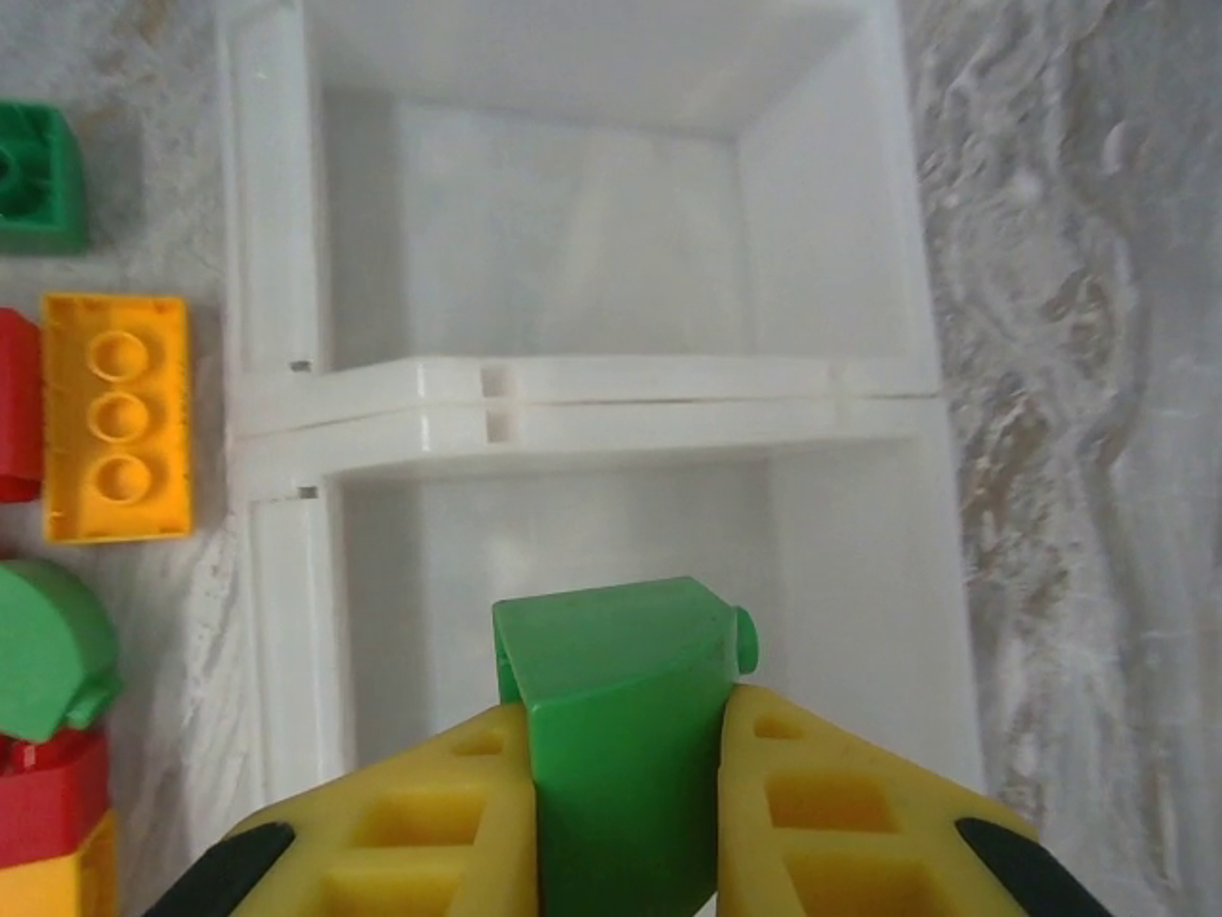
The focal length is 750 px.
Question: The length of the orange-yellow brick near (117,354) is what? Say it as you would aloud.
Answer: Six centimetres.

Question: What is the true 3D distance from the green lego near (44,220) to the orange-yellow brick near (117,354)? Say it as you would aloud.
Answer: Four centimetres.

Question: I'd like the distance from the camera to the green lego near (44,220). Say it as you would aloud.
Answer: Eighteen centimetres.

